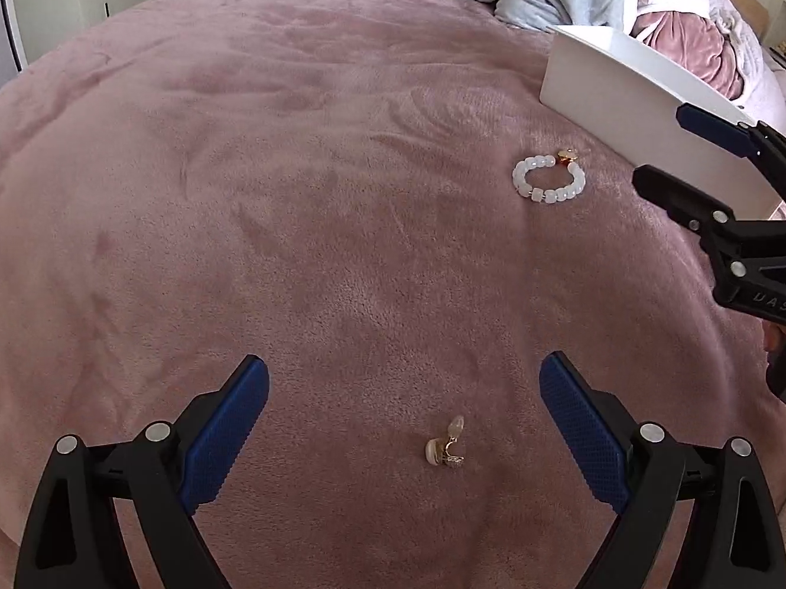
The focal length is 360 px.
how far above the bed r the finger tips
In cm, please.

4.3cm.

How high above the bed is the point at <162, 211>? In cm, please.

0.0cm.

